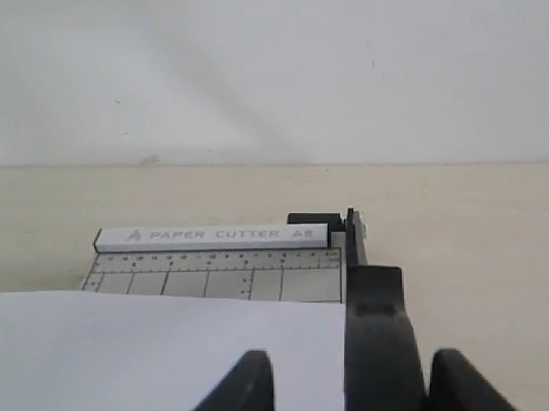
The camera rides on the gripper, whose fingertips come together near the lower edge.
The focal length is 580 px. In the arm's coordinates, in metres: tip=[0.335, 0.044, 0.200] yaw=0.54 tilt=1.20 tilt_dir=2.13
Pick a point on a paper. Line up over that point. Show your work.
Paper: pixel (86, 371)
Spot straight below the gripper: (352, 390)
Error right in the image ≈ -0.159 m
Error up in the image ≈ 0.131 m
Image right, in the arm's axes = (cos(yaw), sin(yaw)) = (cos(0.54), sin(0.54)) = (0.858, 0.514)
Image up, in the arm's axes = (-sin(yaw), cos(yaw)) = (-0.514, 0.858)
Move = error right × image right + error up × image up = -0.159 × (0.858, 0.514) + 0.131 × (-0.514, 0.858) = (-0.204, 0.031) m
New position = tip + move = (0.335, 0.044) + (-0.204, 0.031) = (0.131, 0.075) m
Length of the move = √((-0.204)² + 0.031²) = 0.206 m
Lined up already (within 0.02 m)? 0.206 ≥ 0.02, so no
